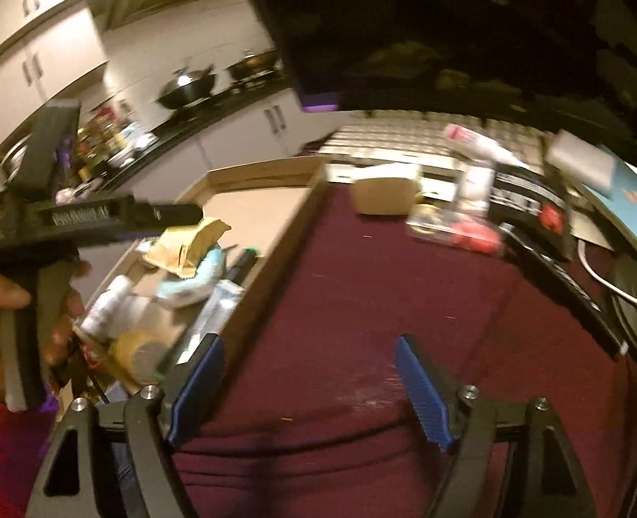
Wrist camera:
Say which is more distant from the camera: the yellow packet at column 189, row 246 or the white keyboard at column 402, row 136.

The white keyboard

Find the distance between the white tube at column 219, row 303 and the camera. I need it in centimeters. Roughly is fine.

Approx. 20 centimeters

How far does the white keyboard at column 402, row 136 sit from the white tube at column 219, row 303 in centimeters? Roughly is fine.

Approx. 29 centimeters

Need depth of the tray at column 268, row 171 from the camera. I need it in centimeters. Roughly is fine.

Approx. 35 centimeters

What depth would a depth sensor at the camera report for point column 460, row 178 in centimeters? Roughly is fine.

Approx. 22 centimeters

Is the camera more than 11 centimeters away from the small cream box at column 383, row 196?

Yes

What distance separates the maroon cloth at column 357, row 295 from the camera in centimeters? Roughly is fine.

Approx. 20 centimeters

